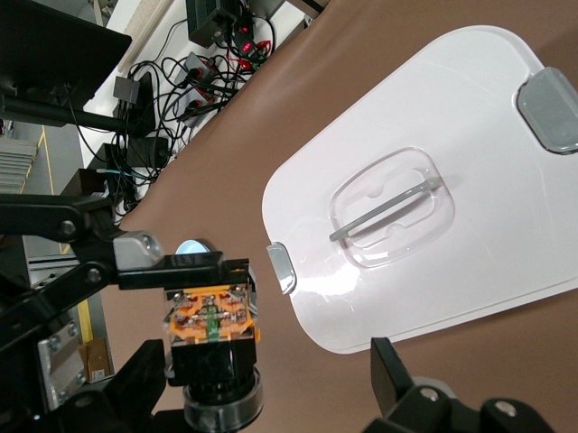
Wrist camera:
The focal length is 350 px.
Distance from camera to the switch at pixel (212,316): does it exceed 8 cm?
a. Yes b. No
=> a
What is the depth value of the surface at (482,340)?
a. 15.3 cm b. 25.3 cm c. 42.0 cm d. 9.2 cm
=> c
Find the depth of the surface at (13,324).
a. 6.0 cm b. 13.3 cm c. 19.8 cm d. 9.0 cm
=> b
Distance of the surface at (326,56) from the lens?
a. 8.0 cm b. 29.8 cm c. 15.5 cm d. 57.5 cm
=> d
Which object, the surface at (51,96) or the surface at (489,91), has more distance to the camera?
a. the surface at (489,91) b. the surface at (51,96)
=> b
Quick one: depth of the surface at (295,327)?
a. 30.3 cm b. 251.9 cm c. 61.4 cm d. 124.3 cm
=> c
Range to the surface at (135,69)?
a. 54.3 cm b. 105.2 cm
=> b
